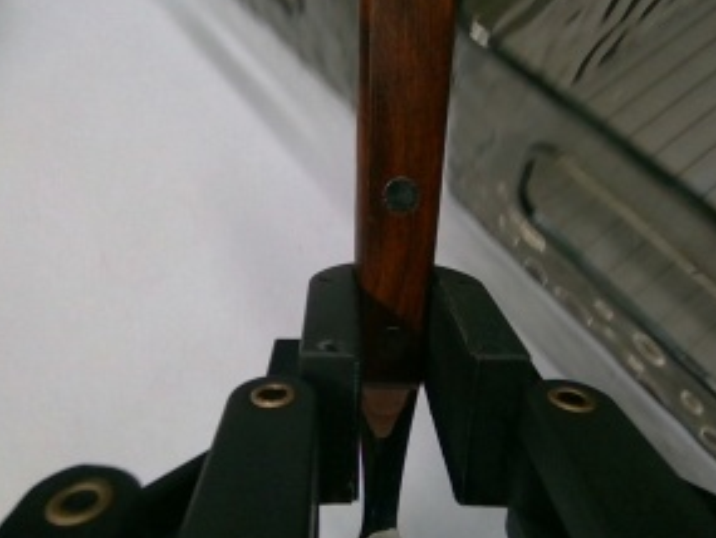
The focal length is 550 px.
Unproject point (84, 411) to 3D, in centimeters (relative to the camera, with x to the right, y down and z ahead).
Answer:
(-9.2, 4.7, 17.8)

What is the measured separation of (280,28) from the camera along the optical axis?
22.5 centimetres

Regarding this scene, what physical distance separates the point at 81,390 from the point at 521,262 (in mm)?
152

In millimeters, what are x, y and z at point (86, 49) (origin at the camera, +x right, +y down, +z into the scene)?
(-128, -104, 252)

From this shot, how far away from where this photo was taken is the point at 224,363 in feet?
0.58

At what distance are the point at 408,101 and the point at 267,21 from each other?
0.592 feet

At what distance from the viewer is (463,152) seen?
16.1 centimetres

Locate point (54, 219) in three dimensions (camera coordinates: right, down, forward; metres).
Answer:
(-0.121, -0.020, 0.213)

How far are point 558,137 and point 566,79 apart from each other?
9.1 centimetres

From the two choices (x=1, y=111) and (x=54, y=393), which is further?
(x=1, y=111)

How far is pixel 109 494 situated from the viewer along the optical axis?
55mm

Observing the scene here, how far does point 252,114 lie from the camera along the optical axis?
22.0cm

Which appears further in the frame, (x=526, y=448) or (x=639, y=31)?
(x=639, y=31)

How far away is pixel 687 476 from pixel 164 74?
24.0 centimetres

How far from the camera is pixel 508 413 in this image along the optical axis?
0.07m

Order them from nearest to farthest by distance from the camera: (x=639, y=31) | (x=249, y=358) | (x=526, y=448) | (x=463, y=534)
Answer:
(x=526, y=448), (x=463, y=534), (x=249, y=358), (x=639, y=31)

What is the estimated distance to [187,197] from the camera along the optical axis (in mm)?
208

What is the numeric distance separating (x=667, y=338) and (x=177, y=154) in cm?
18.0

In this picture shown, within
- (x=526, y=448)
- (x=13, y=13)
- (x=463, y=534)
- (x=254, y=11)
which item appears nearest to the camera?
(x=526, y=448)

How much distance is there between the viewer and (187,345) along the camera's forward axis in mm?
183

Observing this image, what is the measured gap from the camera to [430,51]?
0.245ft

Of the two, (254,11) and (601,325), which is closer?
(601,325)
